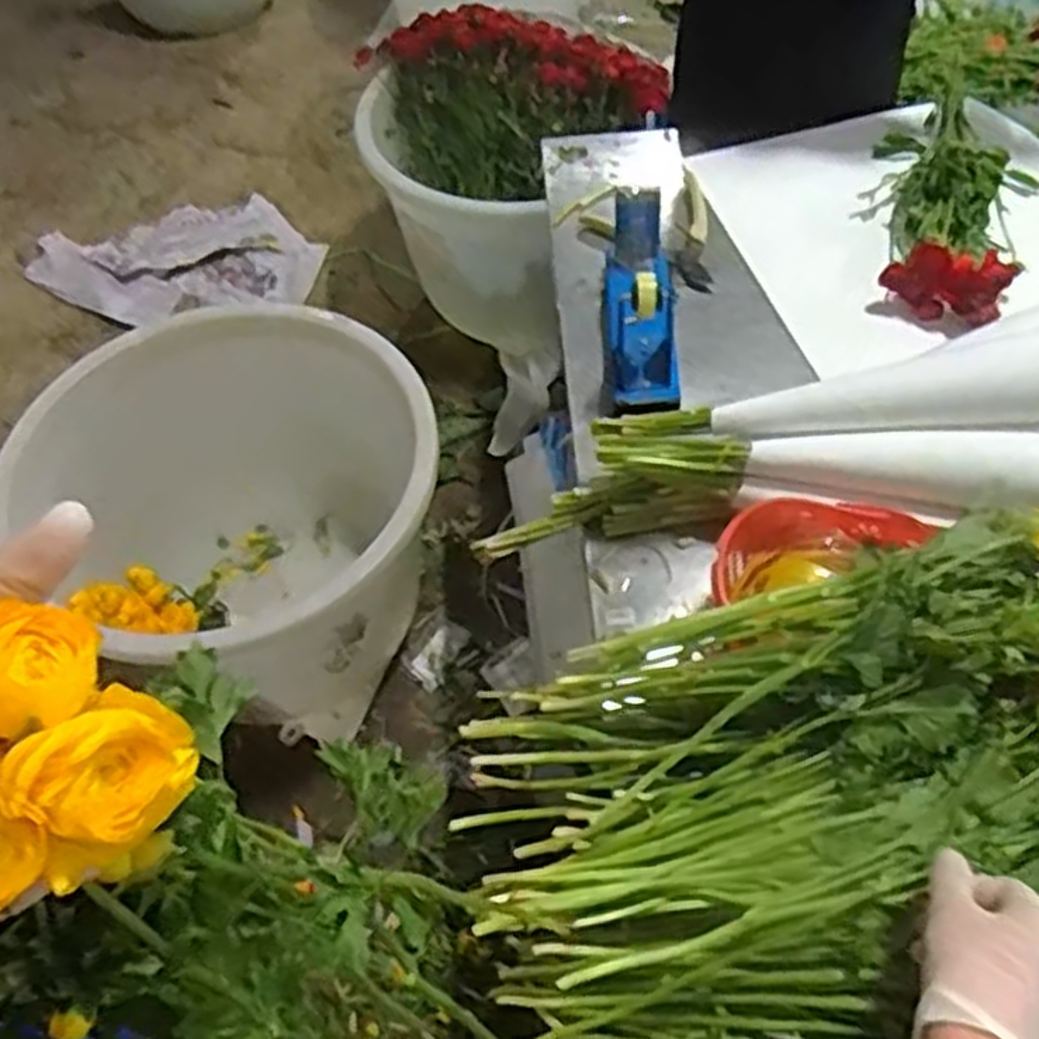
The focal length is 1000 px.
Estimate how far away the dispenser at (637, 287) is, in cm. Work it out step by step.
Endpoints: (632, 189), (642, 412)
Real size ≈ 20.7 cm
Size in the image = sqrt((642 - 632)^2 + (412 - 189)^2) = 223 px
Distance = focal length * real size / size in the image = 1000 * 20.7 / 223 = 92.8 cm
